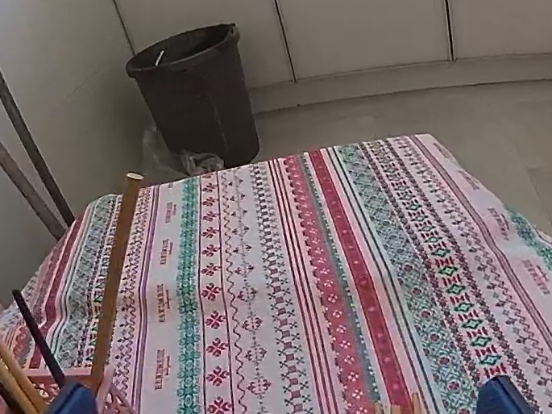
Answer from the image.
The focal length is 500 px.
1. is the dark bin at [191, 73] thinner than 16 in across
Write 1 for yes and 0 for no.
1
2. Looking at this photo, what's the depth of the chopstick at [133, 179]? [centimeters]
22.1 cm
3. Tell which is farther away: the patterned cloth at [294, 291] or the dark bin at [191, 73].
the dark bin
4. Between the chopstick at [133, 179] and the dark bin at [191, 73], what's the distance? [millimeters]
792 mm
